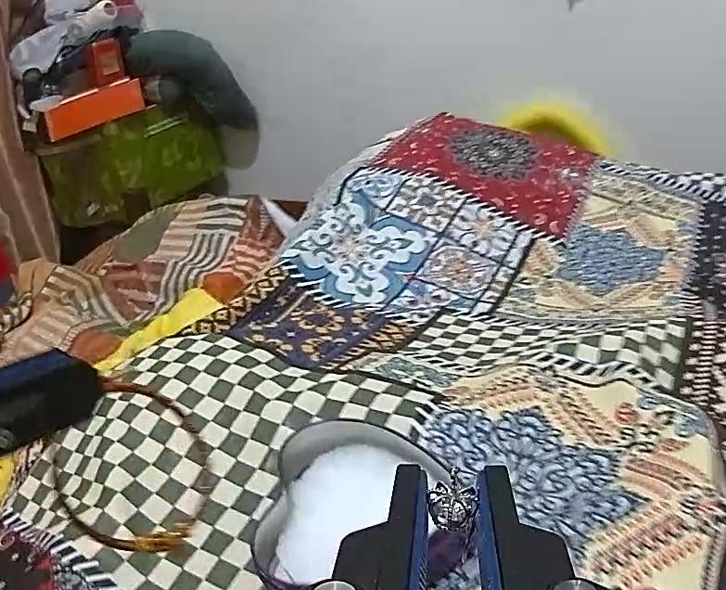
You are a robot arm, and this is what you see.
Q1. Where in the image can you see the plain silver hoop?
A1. not visible

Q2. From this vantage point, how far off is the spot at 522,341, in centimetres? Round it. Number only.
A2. 43

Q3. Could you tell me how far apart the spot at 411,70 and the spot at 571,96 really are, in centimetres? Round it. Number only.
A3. 42

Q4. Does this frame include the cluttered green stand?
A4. yes

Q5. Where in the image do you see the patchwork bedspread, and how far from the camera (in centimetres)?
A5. 645,325, 38 centimetres

